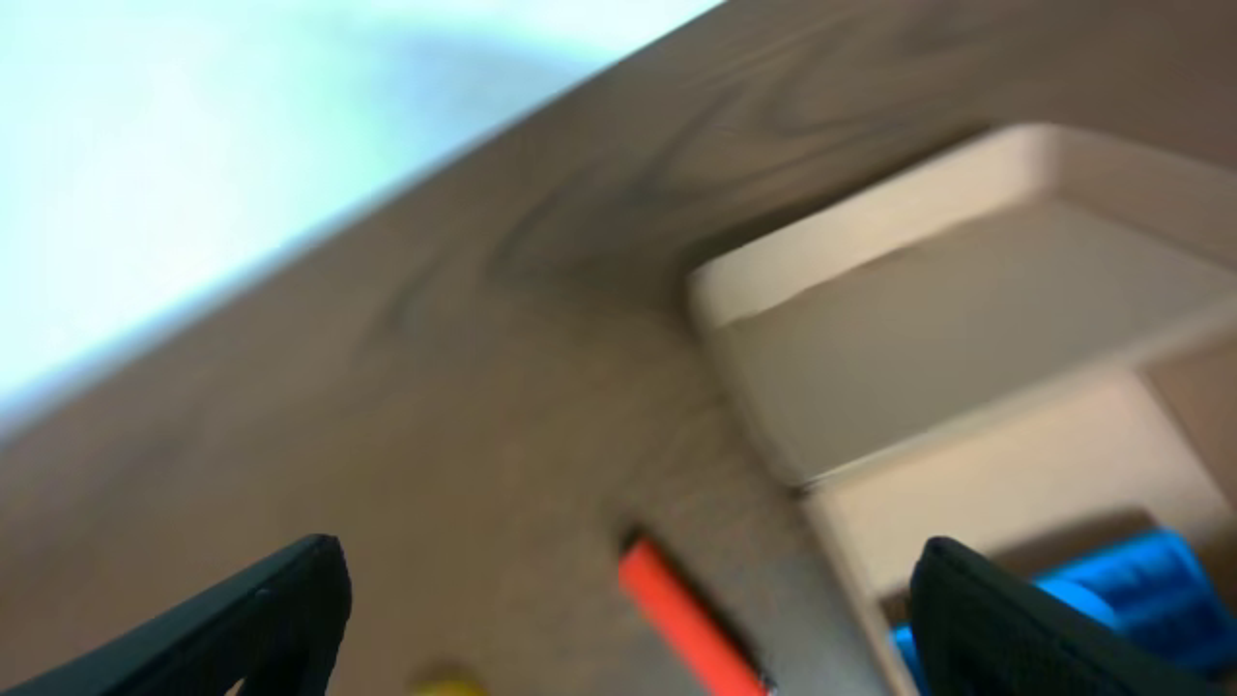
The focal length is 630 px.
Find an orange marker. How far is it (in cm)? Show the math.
Location: (671, 609)
Edges: (669, 643), (707, 612)
Span in the image = √((707 − 669)² + (643 − 612)²) = 49 px
Real span ≈ 2.4 cm
Distance from the camera = focal length × real span / span in the image = 630 × 2.4 / 49 = 30.9 cm
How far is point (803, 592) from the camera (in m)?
0.329
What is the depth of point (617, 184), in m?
0.421
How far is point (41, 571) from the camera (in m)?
0.438
